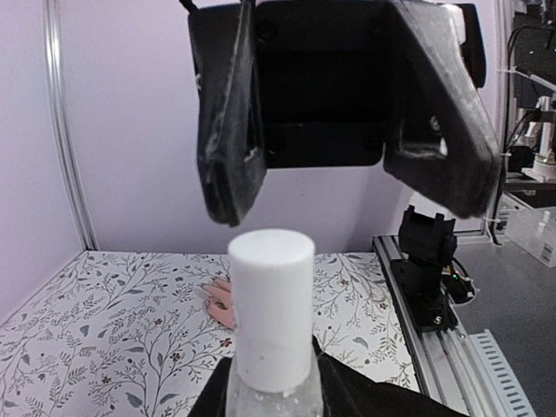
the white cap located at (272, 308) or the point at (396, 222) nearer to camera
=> white cap located at (272, 308)
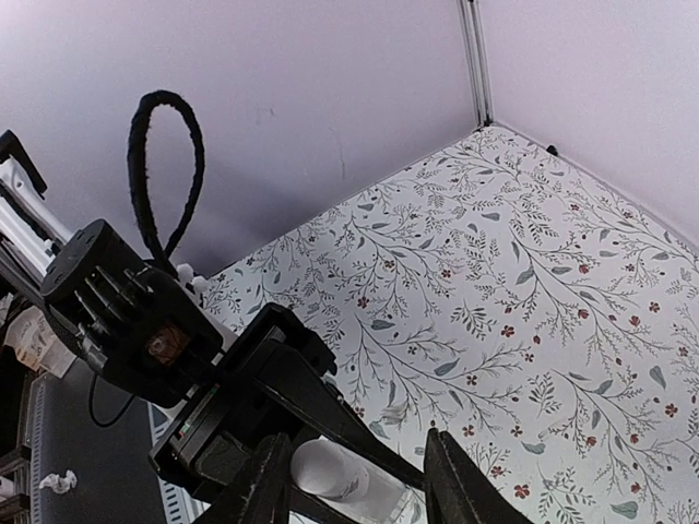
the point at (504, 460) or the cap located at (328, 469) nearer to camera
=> cap located at (328, 469)
